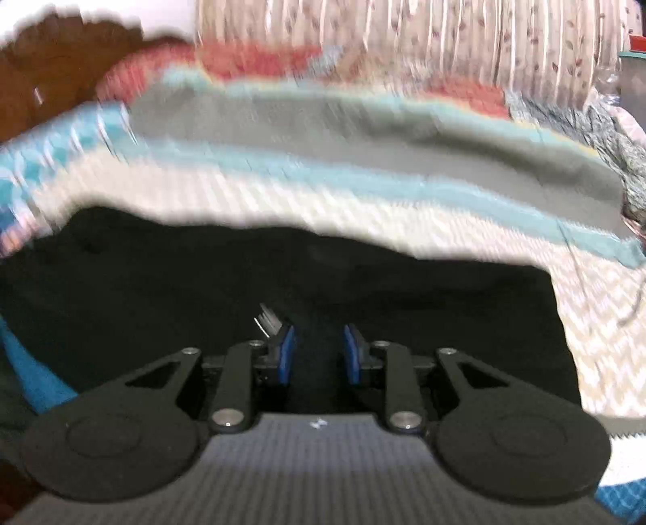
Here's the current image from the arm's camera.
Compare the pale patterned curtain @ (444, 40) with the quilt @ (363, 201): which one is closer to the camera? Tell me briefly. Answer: The quilt, I think.
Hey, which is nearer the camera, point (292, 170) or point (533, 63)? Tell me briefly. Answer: The closer one is point (292, 170).
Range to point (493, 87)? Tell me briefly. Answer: About 77.6 cm from the camera.
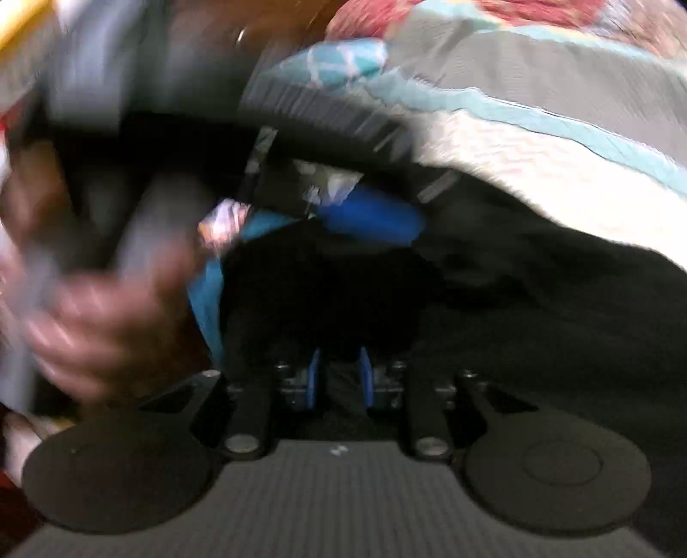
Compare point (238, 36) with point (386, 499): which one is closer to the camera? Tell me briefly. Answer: Point (386, 499), I think.
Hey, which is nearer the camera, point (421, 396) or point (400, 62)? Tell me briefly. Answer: The closer one is point (421, 396).
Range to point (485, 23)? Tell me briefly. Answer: About 46.5 cm from the camera.
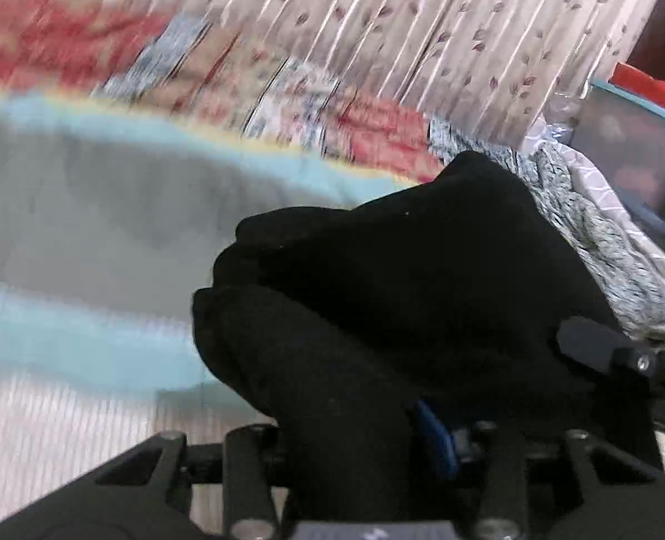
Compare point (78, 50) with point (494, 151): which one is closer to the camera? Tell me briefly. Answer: Point (78, 50), I think.
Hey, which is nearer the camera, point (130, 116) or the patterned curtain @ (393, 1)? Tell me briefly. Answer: The closer one is point (130, 116).
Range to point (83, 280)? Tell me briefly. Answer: About 37.3 cm from the camera.
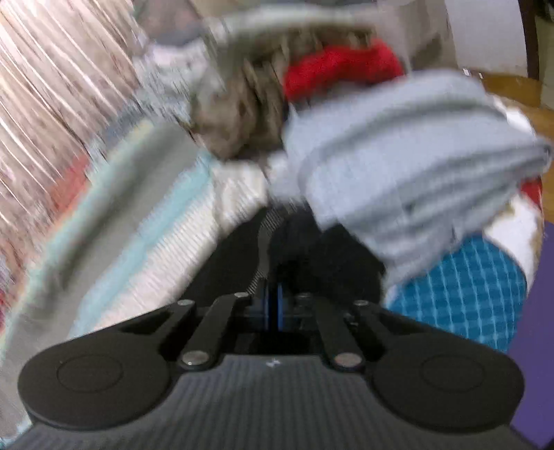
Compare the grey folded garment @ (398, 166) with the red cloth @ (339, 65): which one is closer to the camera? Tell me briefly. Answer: The grey folded garment, I think.
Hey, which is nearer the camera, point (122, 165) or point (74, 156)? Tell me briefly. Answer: The closer one is point (122, 165).
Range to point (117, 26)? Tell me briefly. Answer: About 84.4 cm from the camera.
